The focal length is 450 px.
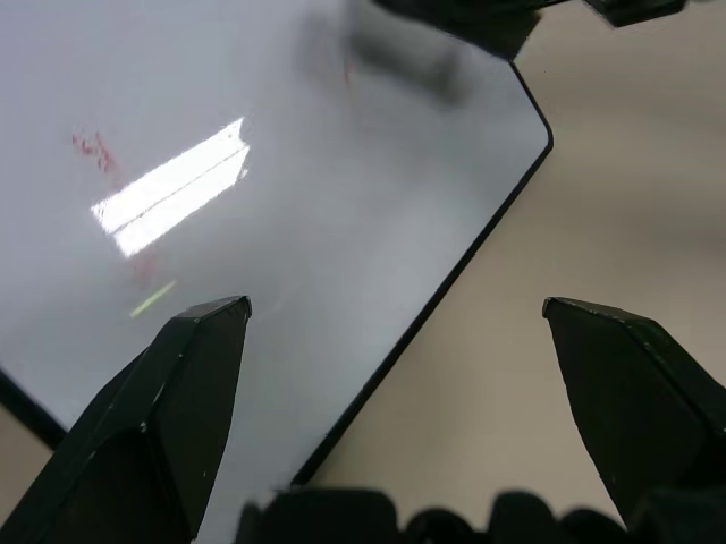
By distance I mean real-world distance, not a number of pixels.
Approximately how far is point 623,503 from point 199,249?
0.392 ft

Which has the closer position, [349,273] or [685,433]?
[685,433]

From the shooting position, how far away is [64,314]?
11.1 cm

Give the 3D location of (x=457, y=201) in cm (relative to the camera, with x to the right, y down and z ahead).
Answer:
(4.3, -3.4, 20.7)

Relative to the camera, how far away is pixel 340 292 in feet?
0.526

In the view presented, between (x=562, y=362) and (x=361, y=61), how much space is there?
0.480 feet

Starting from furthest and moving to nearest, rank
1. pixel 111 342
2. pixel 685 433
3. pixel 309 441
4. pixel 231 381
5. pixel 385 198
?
pixel 385 198 → pixel 309 441 → pixel 111 342 → pixel 231 381 → pixel 685 433

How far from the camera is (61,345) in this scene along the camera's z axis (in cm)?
10.9

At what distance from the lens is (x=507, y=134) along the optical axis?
0.241 m

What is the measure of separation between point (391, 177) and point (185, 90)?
8.4 cm

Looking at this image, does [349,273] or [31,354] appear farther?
[349,273]

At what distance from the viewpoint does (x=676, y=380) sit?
65 mm

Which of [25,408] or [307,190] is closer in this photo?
[25,408]

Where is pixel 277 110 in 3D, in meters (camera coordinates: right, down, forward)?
(-0.031, -0.058, 0.159)

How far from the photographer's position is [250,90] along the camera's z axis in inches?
6.05

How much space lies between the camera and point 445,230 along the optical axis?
19.9cm

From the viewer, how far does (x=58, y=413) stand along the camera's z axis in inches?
4.17

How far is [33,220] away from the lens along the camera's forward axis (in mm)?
111

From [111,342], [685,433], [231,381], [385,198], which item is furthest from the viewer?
[385,198]

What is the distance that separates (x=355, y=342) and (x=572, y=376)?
81mm

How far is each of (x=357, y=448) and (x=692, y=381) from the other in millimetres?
108

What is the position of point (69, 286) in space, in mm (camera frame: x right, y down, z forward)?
(-75, 3, 113)

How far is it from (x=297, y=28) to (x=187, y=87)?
0.180 ft
